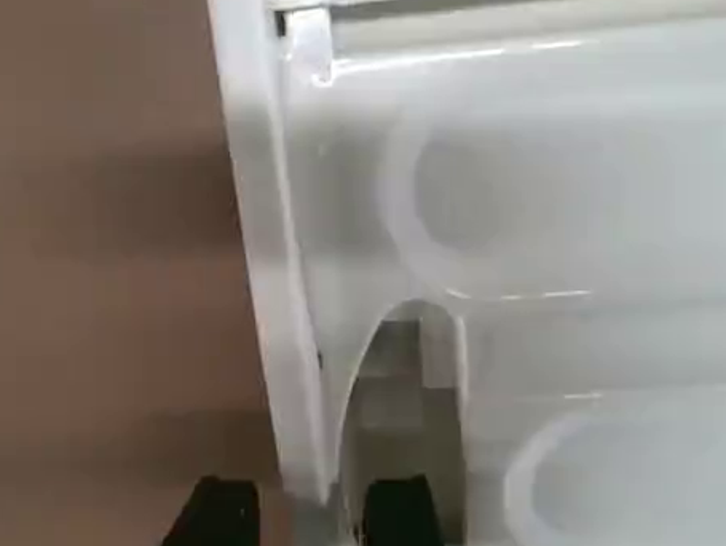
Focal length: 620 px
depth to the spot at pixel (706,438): 7 inches
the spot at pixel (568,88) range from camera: 6 inches
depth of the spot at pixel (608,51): 6 inches
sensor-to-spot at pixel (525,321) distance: 6 inches
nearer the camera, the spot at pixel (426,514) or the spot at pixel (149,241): the spot at pixel (426,514)
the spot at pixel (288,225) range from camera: 6 inches
